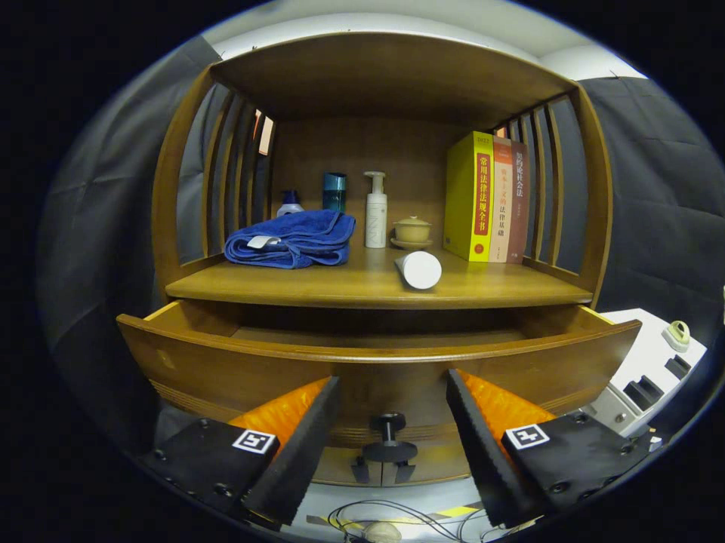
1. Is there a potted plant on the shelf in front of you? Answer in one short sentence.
No, there is no potted plant on the shelf.
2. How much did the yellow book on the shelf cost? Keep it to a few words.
Can't tell from the photo.
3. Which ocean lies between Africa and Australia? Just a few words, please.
The Indian Ocean
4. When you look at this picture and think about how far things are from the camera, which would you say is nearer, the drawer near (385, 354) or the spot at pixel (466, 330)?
drawer near (385, 354)
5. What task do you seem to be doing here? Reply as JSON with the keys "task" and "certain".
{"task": "opening or closing the wooden drawer, or moving things in or out of it", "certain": false}
